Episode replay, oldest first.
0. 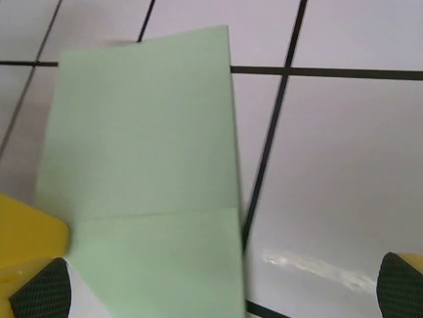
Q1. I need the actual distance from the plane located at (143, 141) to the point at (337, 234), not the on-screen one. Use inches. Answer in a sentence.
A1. The distance separating the plane located at (143, 141) and the point at (337, 234) is roughly 4.3 inches.

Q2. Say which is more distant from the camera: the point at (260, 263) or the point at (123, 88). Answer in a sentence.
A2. Looking at the point at (260, 263) and the point at (123, 88), the one further back is the point at (123, 88).

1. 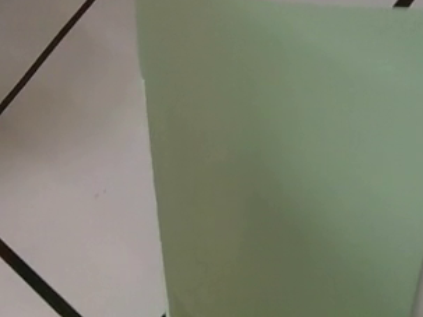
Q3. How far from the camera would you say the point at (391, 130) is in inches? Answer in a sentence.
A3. Measured from the camera, the point at (391, 130) is 5.3 inches away.

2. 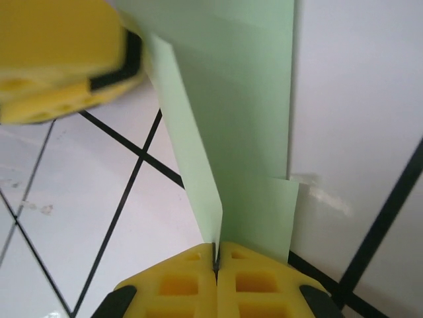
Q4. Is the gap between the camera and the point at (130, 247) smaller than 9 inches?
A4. yes

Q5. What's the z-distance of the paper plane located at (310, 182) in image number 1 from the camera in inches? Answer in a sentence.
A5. The paper plane located at (310, 182) in image number 1 lies at roughly 5.3 inches from the camera.

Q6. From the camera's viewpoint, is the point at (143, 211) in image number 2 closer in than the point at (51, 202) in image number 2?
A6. yes

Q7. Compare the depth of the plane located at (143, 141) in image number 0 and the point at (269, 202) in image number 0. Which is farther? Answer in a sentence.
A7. Of the two, the plane located at (143, 141) in image number 0 and the point at (269, 202) in image number 0, the farther is the plane located at (143, 141) in image number 0.

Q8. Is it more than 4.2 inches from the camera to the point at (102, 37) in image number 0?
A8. yes

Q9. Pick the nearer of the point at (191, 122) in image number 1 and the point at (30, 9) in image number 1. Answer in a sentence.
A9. Depth-wise, of the point at (191, 122) in image number 1 and the point at (30, 9) in image number 1, the nearer is the point at (191, 122) in image number 1.

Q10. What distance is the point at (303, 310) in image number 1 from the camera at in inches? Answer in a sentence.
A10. The photo places the point at (303, 310) in image number 1 at a depth of 4.8 inches.

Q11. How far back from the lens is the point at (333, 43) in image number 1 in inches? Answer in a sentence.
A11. The point at (333, 43) in image number 1 has a depth from the camera of 6.0 inches.

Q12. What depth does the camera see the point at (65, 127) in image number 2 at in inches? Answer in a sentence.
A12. The distance between the lens and the point at (65, 127) in image number 2 is 7.0 inches.

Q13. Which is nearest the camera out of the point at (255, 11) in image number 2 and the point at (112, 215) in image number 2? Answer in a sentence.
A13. Of the point at (255, 11) in image number 2 and the point at (112, 215) in image number 2, the camera is closer to the point at (255, 11) in image number 2.

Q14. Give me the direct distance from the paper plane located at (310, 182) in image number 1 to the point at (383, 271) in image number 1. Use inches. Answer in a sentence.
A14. The estimated distance from the point at (383, 271) in image number 1 to the paper plane located at (310, 182) in image number 1 is 1.1 inches.

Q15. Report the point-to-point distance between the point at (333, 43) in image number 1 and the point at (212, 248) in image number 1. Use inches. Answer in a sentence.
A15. The estimated distance from the point at (212, 248) in image number 1 to the point at (333, 43) in image number 1 is 2.5 inches.

